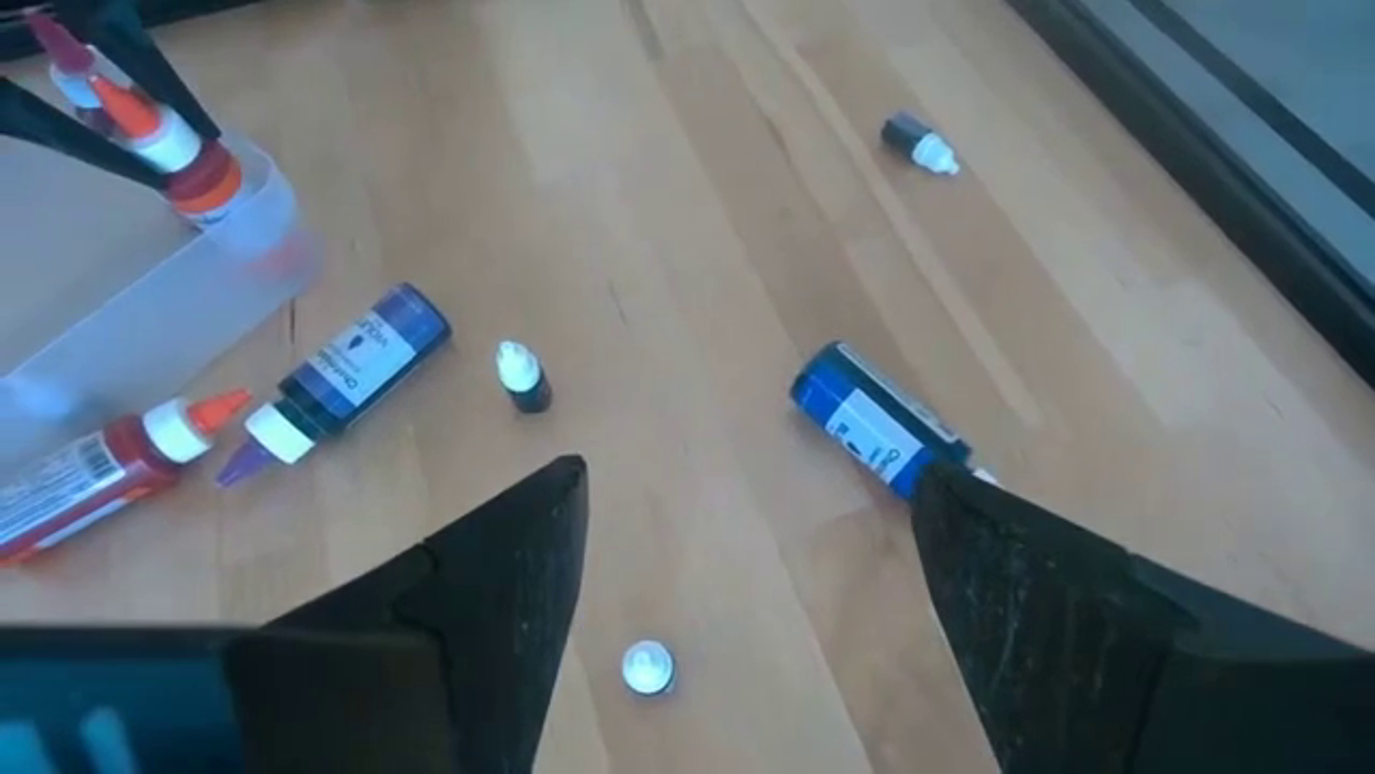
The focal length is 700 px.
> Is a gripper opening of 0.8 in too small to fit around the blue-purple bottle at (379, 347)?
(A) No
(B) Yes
(B) Yes
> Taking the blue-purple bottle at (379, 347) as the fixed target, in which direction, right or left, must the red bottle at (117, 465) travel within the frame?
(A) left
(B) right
(B) right
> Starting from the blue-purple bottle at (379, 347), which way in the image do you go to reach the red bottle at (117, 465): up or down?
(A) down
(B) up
(A) down
